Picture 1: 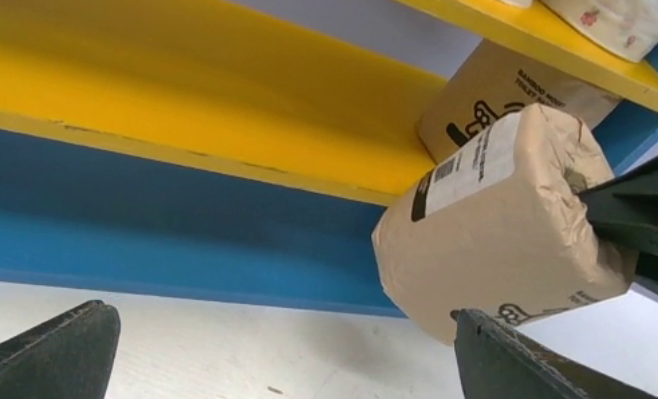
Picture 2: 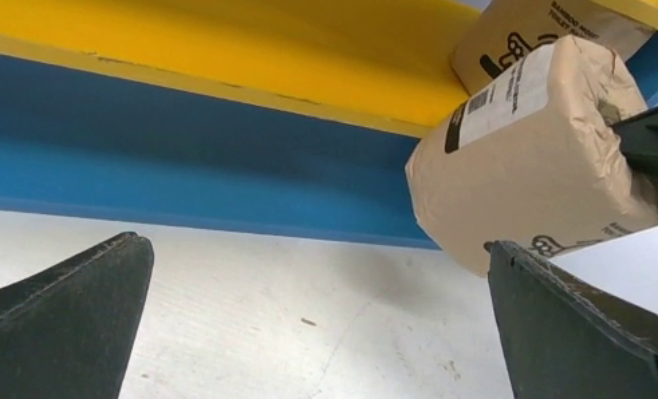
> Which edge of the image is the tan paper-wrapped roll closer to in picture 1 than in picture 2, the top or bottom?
bottom
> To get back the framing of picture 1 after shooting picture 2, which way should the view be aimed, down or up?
up
